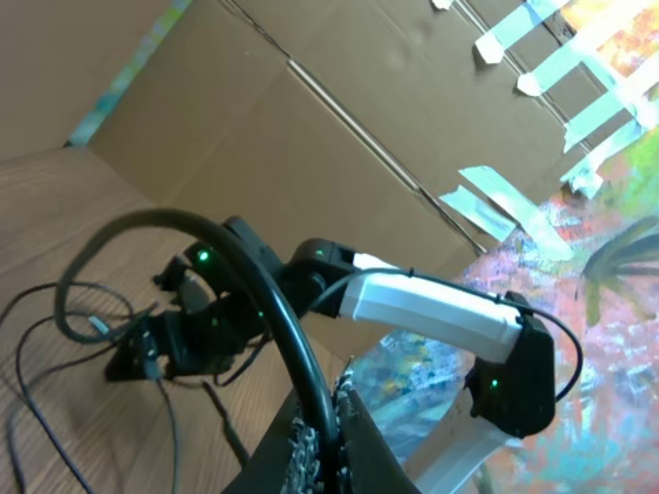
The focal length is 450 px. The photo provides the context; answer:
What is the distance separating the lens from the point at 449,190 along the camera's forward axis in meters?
0.96

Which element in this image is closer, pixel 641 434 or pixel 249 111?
pixel 249 111

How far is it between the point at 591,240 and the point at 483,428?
27.88 inches

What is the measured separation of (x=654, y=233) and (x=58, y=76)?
3.996ft

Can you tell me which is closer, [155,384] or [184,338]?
[184,338]

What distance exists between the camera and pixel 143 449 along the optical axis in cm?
56.5

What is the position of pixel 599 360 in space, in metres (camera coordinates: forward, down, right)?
(1.105, 0.284, 0.676)

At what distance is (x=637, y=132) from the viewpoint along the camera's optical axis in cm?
90.5

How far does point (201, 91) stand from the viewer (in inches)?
36.37

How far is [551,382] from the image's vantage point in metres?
0.44

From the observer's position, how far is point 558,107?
2.926 feet

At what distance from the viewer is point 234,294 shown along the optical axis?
0.47 metres

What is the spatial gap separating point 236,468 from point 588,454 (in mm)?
1031

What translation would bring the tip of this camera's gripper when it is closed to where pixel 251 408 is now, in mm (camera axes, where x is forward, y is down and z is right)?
(670, 244, -133)

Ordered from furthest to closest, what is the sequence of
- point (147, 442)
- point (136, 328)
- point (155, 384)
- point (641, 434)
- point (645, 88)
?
point (641, 434) > point (645, 88) > point (155, 384) > point (147, 442) > point (136, 328)

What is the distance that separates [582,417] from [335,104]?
1021 mm

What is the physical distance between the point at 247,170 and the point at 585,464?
3.897ft

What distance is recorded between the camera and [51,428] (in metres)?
0.50

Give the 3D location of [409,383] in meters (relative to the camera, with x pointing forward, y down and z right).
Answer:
(1.171, 0.360, 0.211)

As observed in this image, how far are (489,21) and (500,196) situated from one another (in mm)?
348

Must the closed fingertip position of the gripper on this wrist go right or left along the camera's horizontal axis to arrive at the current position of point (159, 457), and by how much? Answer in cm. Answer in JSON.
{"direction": "left", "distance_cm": 22.0}

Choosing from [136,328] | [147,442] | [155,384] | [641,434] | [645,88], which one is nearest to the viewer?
[136,328]

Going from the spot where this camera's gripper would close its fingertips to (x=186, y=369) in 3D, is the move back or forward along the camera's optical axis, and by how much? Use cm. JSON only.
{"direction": "forward", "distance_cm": 37.8}

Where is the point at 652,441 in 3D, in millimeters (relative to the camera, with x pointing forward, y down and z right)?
(1168, 516, 859)

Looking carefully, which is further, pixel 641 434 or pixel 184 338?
pixel 641 434

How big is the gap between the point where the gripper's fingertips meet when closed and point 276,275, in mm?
362

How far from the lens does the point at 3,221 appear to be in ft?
2.18
